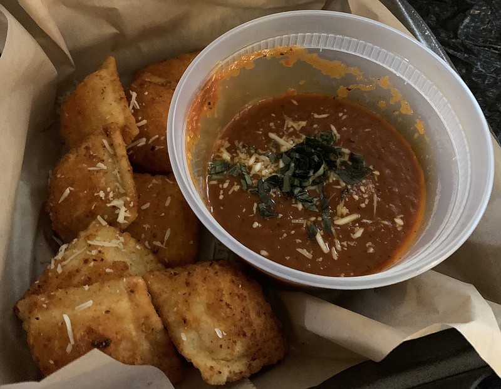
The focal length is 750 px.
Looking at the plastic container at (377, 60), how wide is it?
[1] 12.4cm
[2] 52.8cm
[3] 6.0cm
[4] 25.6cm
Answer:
[1]
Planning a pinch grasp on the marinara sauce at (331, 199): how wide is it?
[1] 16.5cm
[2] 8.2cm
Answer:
[2]
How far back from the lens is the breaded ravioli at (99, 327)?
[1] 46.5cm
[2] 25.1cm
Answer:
[2]
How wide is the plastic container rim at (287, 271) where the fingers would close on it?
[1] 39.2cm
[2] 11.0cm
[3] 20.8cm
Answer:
[2]
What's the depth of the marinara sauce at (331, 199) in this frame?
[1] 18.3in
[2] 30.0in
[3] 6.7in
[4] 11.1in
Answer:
[4]
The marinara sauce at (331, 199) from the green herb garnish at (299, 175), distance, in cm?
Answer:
1.5cm
